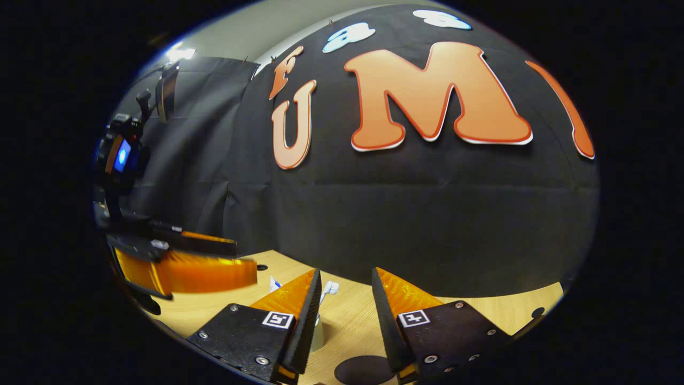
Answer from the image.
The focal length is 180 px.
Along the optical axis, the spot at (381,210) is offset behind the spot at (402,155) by 4.8 centimetres.
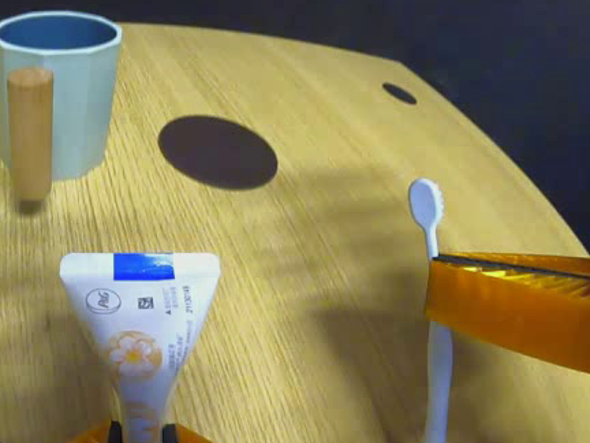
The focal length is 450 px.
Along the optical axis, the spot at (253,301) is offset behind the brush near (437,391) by 4.2 centimetres.
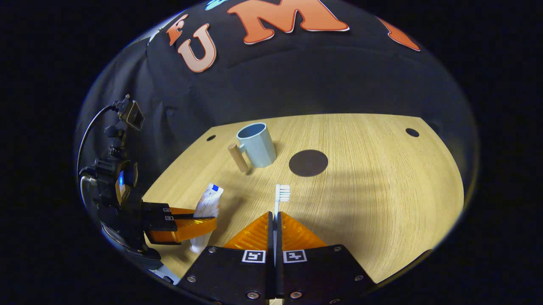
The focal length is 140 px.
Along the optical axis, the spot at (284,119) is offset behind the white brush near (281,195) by 36.5 centimetres.
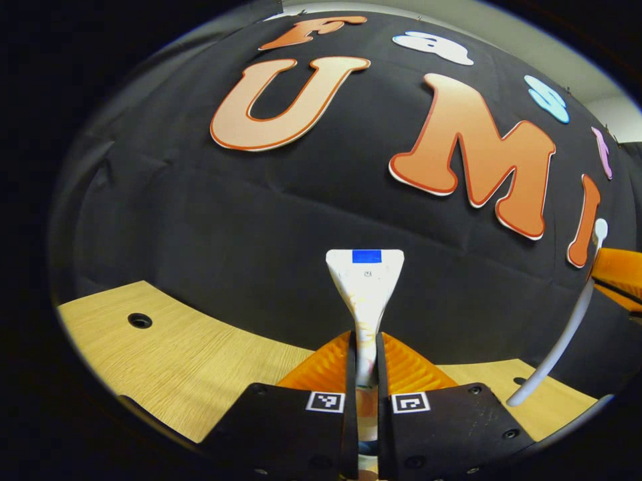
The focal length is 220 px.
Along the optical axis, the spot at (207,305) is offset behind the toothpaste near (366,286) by 30.5 centimetres.
